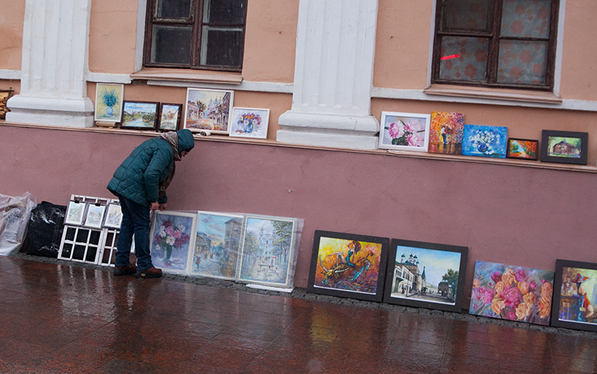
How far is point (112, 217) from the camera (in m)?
6.426
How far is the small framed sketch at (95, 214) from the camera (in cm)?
644.5
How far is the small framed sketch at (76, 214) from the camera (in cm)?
648.0
